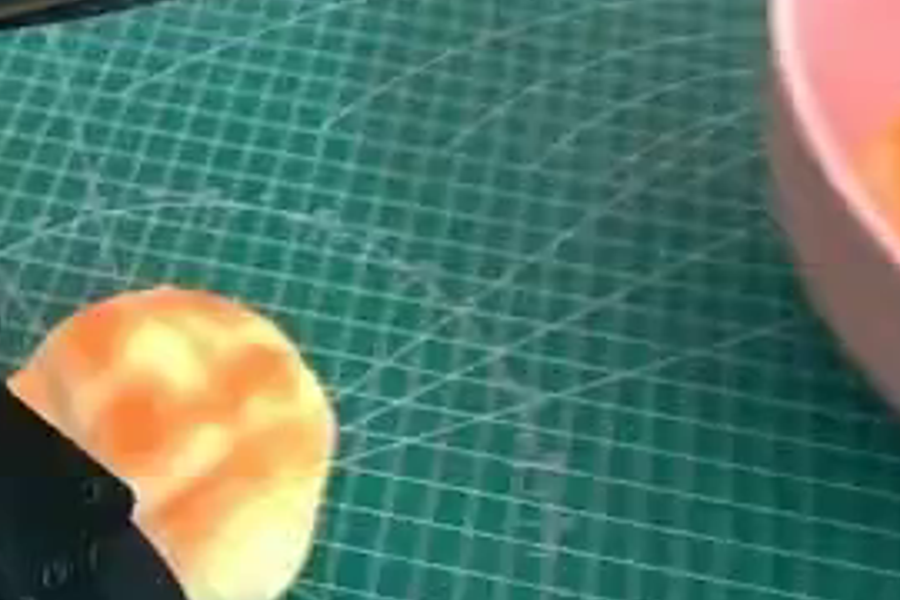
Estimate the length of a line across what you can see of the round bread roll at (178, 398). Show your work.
Physical size ≈ 7.2 cm
Edge pixels: (101, 300), (304, 560)
Size in pixels = √((304 − 101)² + (560 − 300)²) = 330 px
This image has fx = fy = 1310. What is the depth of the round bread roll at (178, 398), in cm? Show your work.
Depth = focal length × physical size / size in pixels = 1310 × 7.2 / 330 = 28.6 cm
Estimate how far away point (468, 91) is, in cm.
38.3
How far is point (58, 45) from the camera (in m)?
0.390
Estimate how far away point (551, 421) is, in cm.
32.2
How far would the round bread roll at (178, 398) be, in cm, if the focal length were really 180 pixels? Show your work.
Depth = focal length × physical size / size in pixels = 180 × 7.2 / 330 = 3.9 cm
